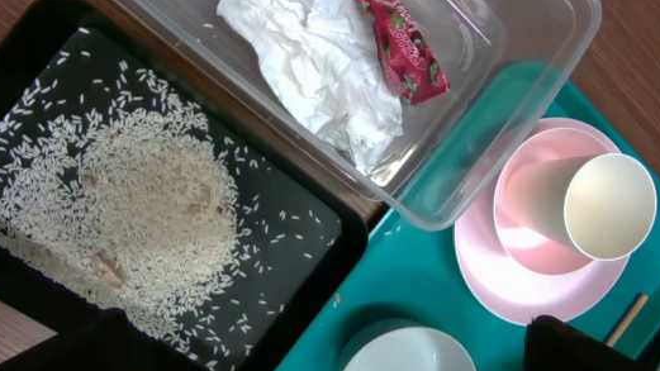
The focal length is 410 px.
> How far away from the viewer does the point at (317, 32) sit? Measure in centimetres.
29.1 cm from the camera.
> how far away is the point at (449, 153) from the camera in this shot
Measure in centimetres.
Approximately 32.4 cm.
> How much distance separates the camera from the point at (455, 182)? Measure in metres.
0.274 m, roughly.
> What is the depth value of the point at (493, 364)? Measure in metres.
Roughly 0.389 m from the viewpoint.
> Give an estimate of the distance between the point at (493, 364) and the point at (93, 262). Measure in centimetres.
Approximately 36.1 cm.
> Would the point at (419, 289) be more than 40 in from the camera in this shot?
no
